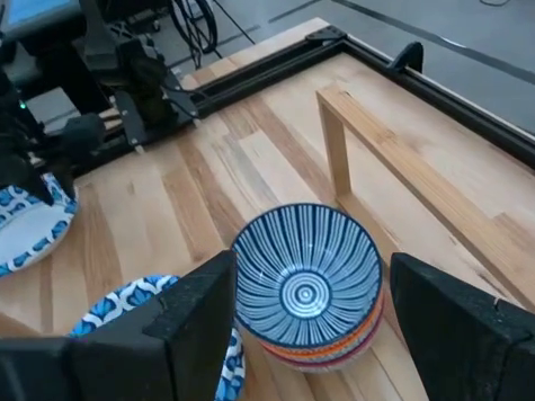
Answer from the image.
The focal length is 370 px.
(1) How far ahead of the fingertips is the small bowl at (308, 258), measured along the gripper's pointing direction in cm? Roughly is fine. Leave out the unit.
Solution: 20
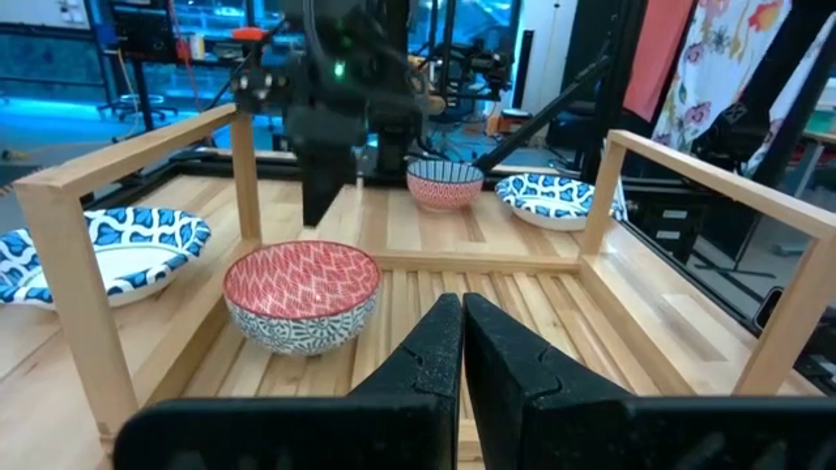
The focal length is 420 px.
(2) How far ahead of the fingertips is the small bowl at (301, 286), measured along the gripper's pointing direction in cm? Roughly is fine. Leave out the unit.
Solution: 24
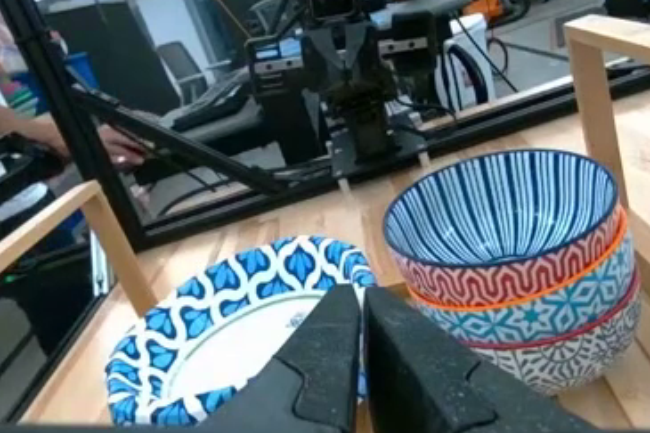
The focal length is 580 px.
(3) How far ahead of the fingertips is the small bowl at (503, 223), measured along the gripper's pointing direction in cm? Roughly is fine. Leave out the unit.
Solution: 24
